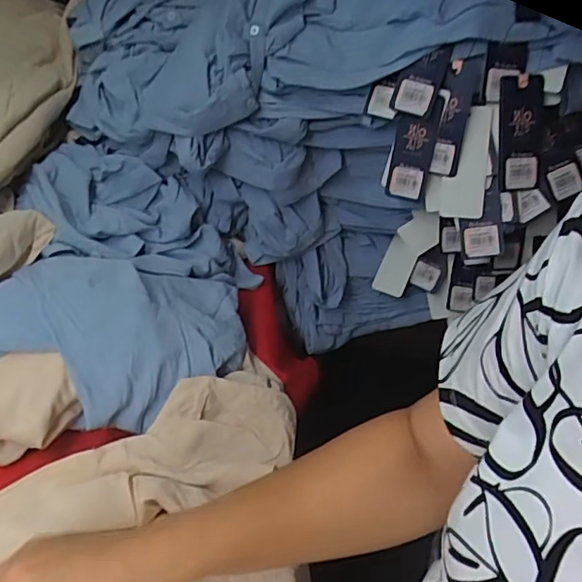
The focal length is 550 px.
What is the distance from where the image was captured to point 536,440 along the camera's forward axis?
246 millimetres

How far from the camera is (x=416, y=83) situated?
541mm

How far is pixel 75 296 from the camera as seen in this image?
19.89 inches

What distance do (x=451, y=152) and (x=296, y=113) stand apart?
16.9 centimetres

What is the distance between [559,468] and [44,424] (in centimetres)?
40.1

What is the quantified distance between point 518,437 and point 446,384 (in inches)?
3.72

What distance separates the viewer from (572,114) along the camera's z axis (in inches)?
22.80

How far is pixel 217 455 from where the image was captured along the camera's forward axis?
0.486 metres

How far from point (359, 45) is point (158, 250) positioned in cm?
30.6

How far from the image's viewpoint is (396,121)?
0.567 metres

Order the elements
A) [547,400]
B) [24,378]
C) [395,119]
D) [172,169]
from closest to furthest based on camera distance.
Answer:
1. [547,400]
2. [24,378]
3. [395,119]
4. [172,169]

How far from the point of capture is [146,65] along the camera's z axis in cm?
63.0

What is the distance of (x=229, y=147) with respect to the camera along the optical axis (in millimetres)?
613

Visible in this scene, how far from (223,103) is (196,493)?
1.260 ft

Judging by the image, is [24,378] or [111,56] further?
[111,56]

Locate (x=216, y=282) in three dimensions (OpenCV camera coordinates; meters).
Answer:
(-0.084, -0.010, 0.624)

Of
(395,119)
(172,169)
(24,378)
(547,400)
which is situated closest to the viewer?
(547,400)

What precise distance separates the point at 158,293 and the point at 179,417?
0.440ft

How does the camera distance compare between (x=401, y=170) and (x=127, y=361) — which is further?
(x=401, y=170)

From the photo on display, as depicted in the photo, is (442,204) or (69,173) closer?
(442,204)

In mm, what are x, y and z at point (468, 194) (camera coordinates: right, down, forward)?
(187, -102, 579)

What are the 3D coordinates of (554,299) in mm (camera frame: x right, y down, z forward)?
(119, 4, 248)

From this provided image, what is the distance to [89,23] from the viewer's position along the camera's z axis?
2.169 ft
